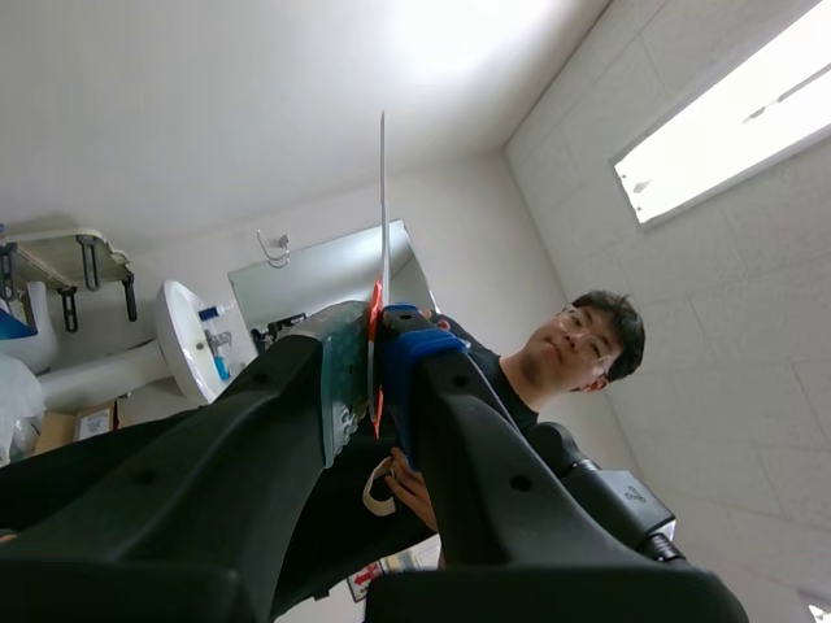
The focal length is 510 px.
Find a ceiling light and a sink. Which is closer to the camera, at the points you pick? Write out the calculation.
Ceiling light: at (727, 130), depth ≈ 161.5 cm
Sink: at (182, 338), depth ≈ 211.3 cm
Compare the depths: 161.5 < 211.3
Answer: ceiling light
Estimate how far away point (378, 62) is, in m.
1.639
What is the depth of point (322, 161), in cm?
216.5
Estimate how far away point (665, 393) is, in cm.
239.9
